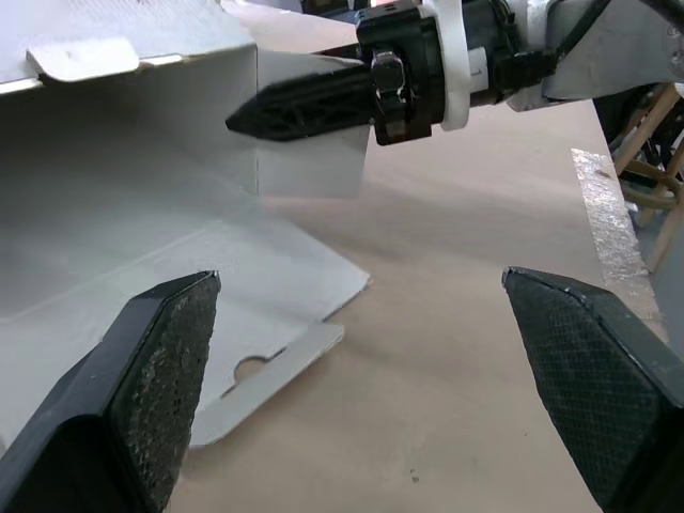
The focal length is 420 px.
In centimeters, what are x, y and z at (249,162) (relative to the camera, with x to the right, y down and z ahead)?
(-5.1, -5.1, 22.9)

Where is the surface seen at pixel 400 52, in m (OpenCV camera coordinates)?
(0.023, -0.085, 0.177)

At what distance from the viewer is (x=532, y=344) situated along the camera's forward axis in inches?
3.53

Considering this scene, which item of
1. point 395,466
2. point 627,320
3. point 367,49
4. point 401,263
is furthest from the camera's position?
point 401,263

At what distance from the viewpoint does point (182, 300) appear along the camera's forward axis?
3.08 inches

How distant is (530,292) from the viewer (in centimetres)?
9.1

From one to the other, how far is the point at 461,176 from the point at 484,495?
0.720ft

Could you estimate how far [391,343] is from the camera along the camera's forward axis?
0.18 m

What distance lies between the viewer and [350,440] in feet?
0.47

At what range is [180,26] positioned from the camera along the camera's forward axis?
0.17 meters

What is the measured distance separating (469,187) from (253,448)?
0.736 feet

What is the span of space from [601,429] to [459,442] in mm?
88

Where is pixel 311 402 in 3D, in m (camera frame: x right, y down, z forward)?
(-0.012, 0.053, 0.153)

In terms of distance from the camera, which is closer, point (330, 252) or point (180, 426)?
point (180, 426)

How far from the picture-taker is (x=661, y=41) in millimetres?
172

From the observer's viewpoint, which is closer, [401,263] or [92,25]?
[92,25]

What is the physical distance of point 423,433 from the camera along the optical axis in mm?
149

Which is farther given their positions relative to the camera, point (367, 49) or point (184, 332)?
point (367, 49)

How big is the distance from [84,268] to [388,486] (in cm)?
15.7

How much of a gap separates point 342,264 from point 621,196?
0.23 metres

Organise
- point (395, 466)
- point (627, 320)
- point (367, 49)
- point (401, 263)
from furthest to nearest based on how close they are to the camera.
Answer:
point (401, 263), point (367, 49), point (395, 466), point (627, 320)

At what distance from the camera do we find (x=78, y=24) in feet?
0.50

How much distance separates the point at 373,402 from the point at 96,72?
0.477ft
